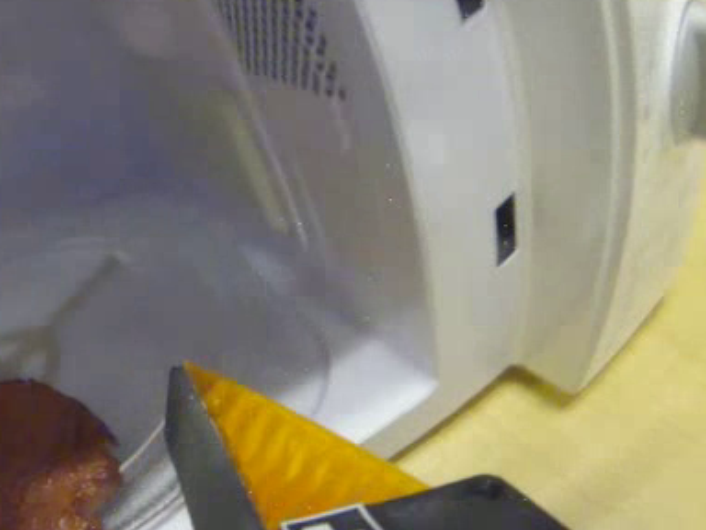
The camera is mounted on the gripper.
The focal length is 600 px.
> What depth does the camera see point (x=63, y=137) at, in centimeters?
The camera is 31.3 cm from point (x=63, y=137).
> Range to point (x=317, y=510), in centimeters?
Close to 9.5 cm.
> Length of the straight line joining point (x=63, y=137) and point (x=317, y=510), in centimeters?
Estimated: 30.9 cm.
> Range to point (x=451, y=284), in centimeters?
Estimated at 16.7 cm.
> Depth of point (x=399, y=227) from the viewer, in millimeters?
Approximately 152 mm.
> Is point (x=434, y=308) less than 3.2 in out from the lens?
no
